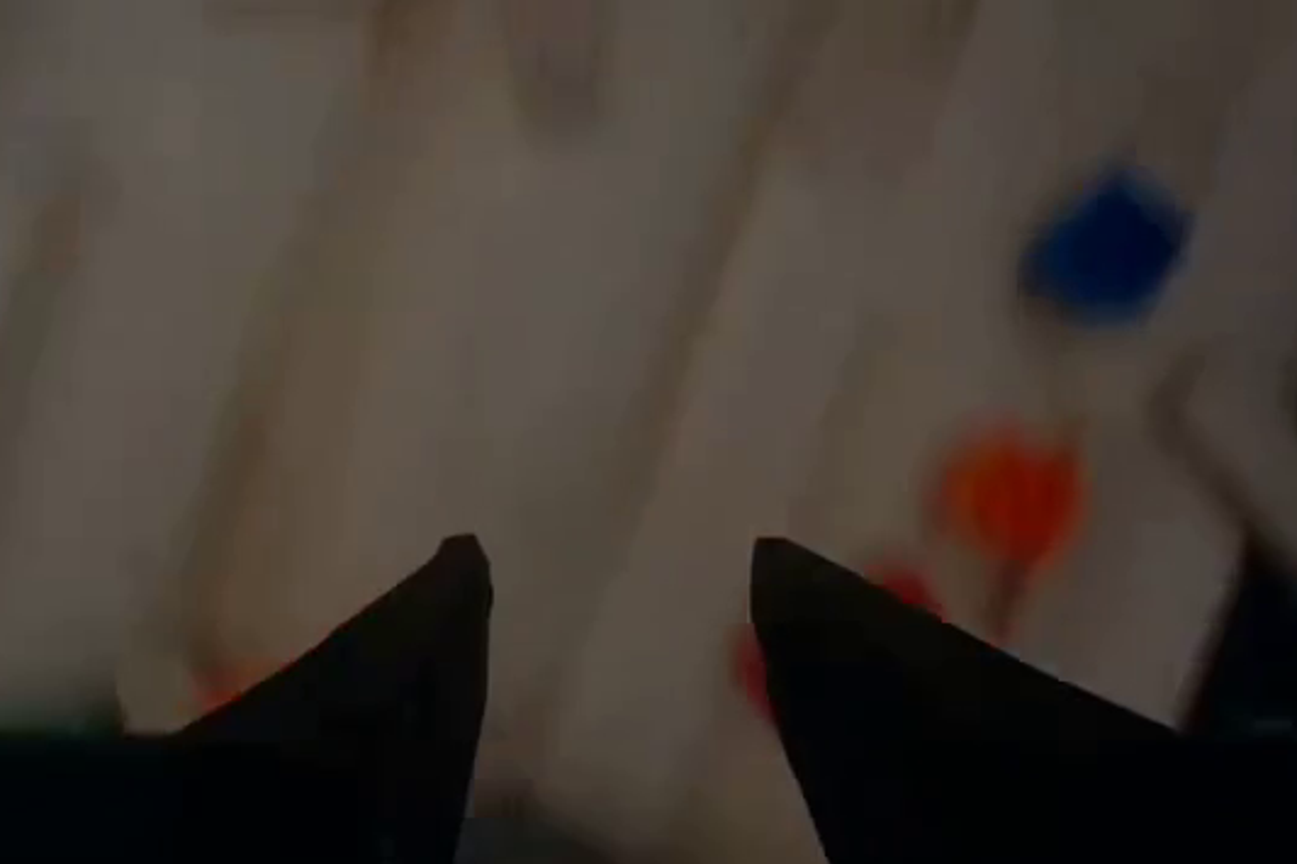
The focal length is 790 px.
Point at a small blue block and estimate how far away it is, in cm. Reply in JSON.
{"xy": [1101, 259], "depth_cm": 23.9}
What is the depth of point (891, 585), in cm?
26.3
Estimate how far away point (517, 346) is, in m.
0.26
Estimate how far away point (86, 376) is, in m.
0.26
